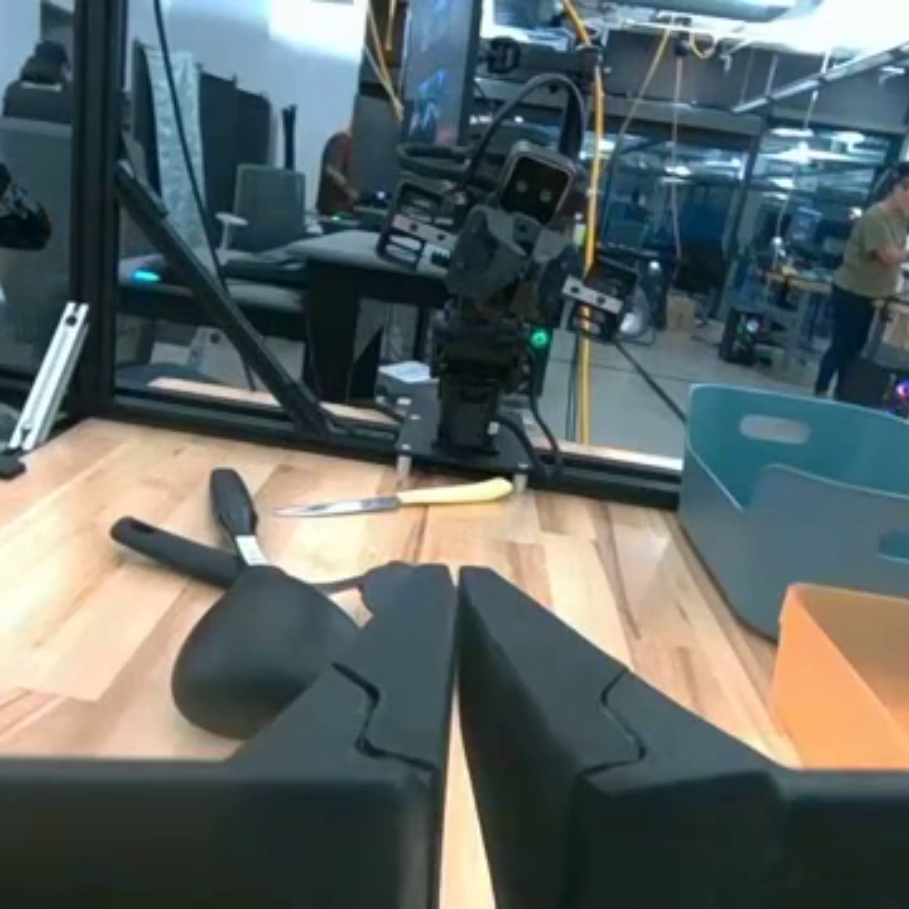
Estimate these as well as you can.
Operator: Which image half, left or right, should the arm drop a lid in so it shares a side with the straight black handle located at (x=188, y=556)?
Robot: Left
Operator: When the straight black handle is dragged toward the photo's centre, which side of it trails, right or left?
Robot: Left
